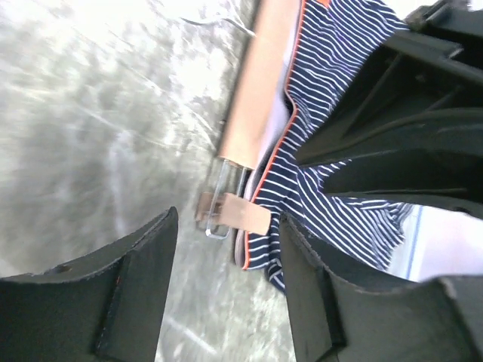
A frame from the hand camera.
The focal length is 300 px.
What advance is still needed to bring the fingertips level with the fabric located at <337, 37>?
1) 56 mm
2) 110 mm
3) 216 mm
3)
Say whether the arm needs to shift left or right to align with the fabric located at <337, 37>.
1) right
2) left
1)
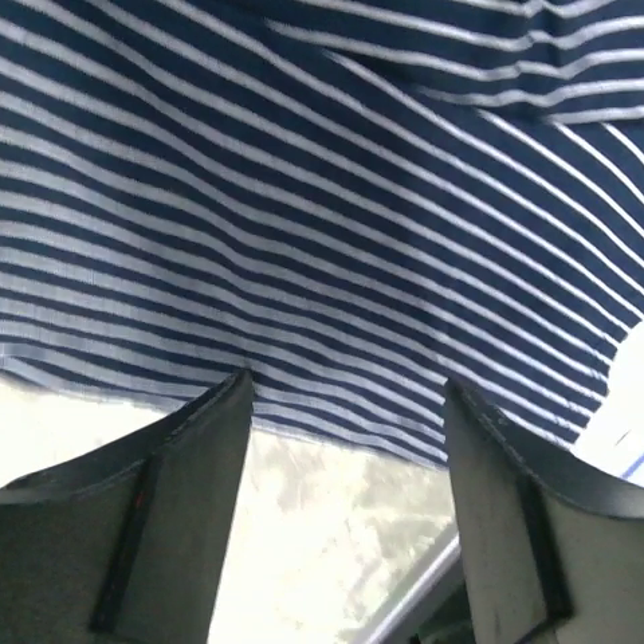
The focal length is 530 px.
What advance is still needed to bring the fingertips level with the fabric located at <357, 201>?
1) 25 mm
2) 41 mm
1)
